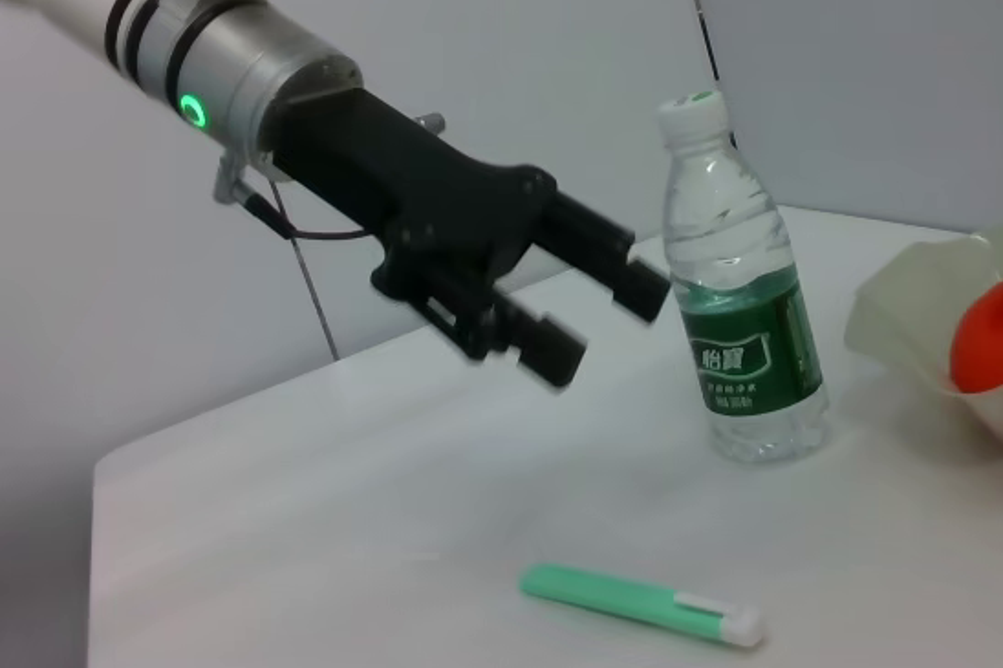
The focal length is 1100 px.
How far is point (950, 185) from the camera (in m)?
0.793
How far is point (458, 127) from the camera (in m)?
0.954
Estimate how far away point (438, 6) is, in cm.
93.0
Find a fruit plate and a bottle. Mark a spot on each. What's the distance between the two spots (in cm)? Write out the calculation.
Fruit plate: at (908, 310), depth ~ 57.2 cm
Bottle: at (725, 237), depth ~ 50.9 cm
Offset across the image ~ 10.8 cm
Depth offset = 57.2 - 50.9 = 6.3 cm
Distance = sqrt(offset across the image**2 + depth offset**2) = sqrt(10.8**2 + 6.3**2) = 12.5 cm
